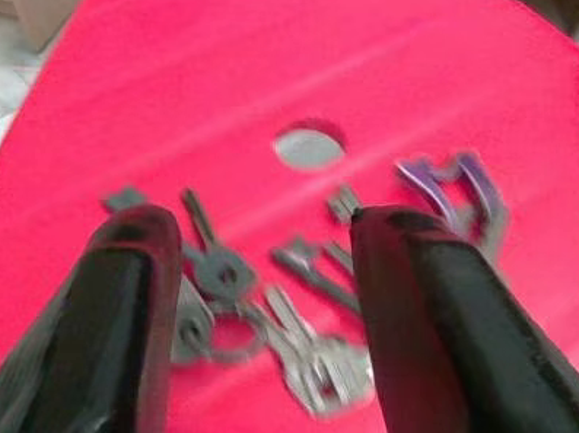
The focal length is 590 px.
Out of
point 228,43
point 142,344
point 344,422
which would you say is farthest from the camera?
point 228,43

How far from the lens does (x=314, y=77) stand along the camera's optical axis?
11.35 inches

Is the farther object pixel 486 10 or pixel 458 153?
pixel 486 10

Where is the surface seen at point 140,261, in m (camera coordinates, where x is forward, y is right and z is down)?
(0.072, -0.019, 0.006)

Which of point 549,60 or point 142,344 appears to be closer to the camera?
point 142,344

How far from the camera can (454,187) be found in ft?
0.847

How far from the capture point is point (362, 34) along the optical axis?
0.308 metres

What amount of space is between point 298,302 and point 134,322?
0.163 m

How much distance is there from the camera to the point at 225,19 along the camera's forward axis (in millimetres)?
306

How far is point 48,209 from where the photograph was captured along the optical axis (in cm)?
23.7

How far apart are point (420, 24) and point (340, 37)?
4.5 cm

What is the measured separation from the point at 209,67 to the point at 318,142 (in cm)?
6.9

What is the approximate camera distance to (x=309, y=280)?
0.744 ft

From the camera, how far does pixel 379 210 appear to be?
0.327ft

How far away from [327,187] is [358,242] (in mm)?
144

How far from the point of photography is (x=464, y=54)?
306mm

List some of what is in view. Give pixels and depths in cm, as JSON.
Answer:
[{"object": "purple clip", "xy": [451, 182], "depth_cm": 25.9}, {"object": "keys", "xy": [222, 273], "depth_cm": 22.4}]

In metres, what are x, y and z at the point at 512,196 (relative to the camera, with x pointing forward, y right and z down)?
(0.260, 0.096, -0.009)
